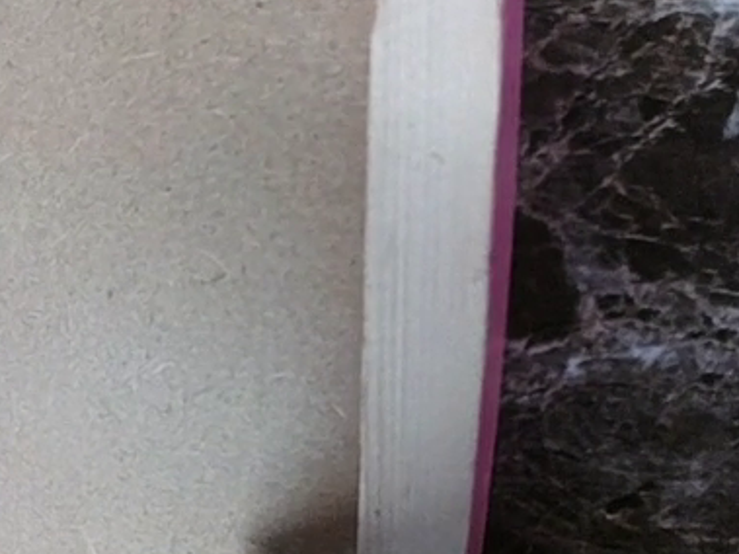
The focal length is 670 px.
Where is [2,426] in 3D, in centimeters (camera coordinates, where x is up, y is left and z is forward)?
(-2.9, 7.2, 11.6)

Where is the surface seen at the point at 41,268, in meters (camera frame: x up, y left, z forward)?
(0.001, 0.056, 0.104)

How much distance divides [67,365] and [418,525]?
6.5cm

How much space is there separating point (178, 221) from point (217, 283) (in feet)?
0.036

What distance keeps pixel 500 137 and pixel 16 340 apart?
9.0cm

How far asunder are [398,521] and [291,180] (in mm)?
49

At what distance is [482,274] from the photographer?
7.9cm

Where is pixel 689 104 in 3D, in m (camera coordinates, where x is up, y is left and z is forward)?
(0.022, -0.041, 0.077)

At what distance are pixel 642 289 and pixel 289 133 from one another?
0.052 metres

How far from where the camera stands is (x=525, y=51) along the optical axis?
8.2 centimetres

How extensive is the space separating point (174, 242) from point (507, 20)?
0.184 feet

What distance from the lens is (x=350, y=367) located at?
92 mm

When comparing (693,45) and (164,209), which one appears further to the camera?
(164,209)

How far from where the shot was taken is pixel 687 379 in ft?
0.275

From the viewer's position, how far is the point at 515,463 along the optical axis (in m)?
0.094

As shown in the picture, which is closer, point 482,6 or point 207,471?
point 482,6

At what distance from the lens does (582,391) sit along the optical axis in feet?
0.292

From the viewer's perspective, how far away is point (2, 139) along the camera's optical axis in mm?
102

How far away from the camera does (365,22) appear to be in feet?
0.268

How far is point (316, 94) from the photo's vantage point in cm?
8.6

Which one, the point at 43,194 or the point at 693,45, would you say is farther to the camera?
the point at 43,194
